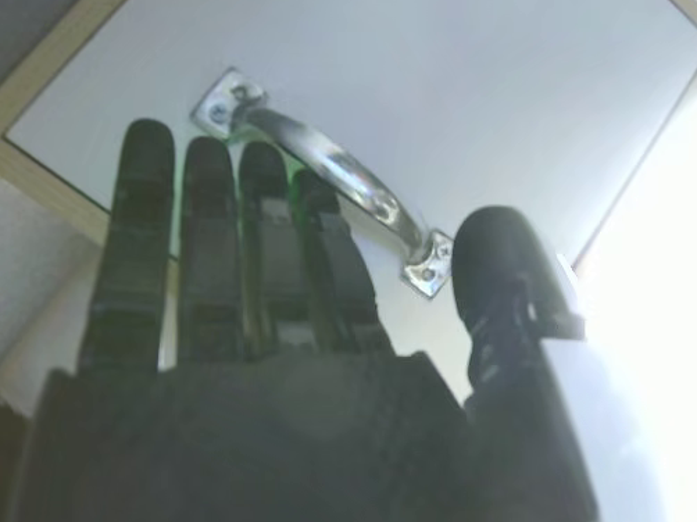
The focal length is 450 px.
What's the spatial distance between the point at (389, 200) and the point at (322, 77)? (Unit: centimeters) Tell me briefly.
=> The distance from the point at (389, 200) to the point at (322, 77) is 7.0 centimeters.
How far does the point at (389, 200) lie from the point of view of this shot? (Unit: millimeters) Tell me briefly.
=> In camera coordinates, the point at (389, 200) has a depth of 196 millimeters.
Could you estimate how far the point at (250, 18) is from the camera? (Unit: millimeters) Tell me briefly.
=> The camera is separated from the point at (250, 18) by 215 millimeters.
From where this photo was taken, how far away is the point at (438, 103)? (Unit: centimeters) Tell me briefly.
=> The depth of the point at (438, 103) is 22.1 centimeters.
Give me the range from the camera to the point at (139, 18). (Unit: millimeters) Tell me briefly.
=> Seen from the camera, the point at (139, 18) lies at a depth of 209 millimeters.
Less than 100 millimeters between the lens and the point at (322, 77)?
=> no
